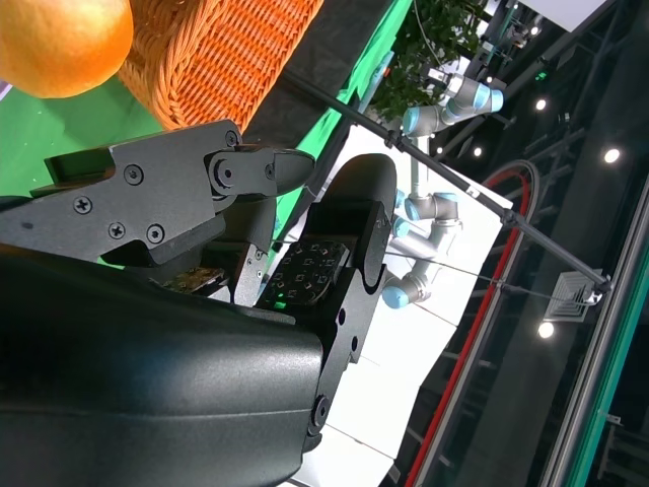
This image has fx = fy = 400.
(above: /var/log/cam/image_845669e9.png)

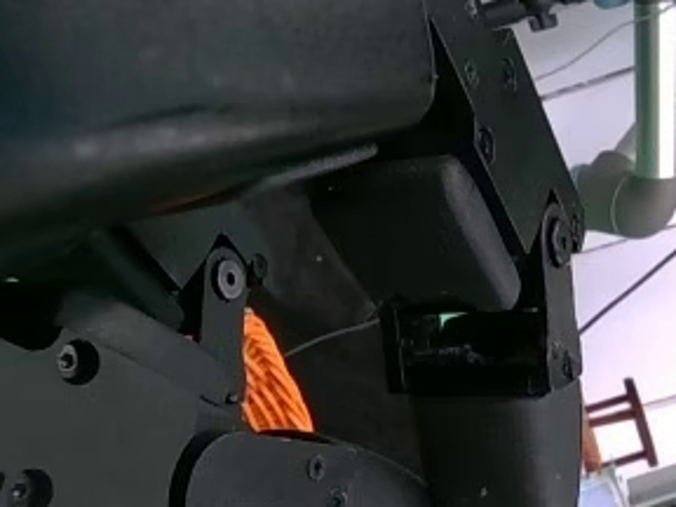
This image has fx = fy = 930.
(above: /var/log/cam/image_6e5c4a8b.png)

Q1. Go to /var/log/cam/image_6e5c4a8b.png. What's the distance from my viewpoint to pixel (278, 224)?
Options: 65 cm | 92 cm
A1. 92 cm

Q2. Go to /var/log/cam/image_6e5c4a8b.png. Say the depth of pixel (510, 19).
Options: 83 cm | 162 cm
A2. 83 cm

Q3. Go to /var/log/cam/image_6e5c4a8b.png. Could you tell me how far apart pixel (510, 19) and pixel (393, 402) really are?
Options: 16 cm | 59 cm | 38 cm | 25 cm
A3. 38 cm

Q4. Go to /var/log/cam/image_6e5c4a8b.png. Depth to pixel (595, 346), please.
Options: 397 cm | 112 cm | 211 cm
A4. 211 cm

